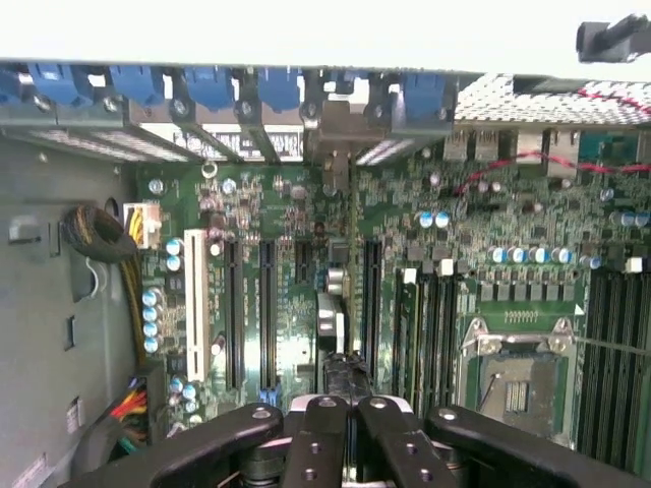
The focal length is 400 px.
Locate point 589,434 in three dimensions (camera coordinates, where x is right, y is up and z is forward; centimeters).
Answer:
(17.2, -12.1, 25.7)

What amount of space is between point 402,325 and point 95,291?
166 mm

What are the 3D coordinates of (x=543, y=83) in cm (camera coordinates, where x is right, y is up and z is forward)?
(5.5, 4.1, 9.9)

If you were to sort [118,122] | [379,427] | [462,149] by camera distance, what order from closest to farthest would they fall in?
1. [379,427]
2. [118,122]
3. [462,149]

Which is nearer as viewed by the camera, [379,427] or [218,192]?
[379,427]

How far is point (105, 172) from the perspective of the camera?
8.07 inches

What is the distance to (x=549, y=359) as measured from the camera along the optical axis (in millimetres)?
251

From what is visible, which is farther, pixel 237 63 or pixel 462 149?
pixel 462 149

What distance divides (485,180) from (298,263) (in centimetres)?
12.1

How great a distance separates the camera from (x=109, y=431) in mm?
188

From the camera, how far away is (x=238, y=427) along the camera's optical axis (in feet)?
0.311

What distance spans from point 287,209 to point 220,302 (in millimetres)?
68

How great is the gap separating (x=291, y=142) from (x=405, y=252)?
0.107 metres

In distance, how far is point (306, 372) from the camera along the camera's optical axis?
0.802 feet

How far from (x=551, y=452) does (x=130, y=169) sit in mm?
231

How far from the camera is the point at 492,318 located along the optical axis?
24.7 centimetres

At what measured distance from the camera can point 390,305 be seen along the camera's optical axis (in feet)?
0.794

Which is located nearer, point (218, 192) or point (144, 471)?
point (144, 471)

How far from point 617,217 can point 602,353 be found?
8.7 centimetres

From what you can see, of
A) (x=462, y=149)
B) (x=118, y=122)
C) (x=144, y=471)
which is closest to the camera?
(x=144, y=471)

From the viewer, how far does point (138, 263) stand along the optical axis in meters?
0.229

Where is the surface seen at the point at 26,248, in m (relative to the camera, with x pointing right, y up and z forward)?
(-0.112, 0.000, 0.149)

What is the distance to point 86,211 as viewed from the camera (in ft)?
0.574
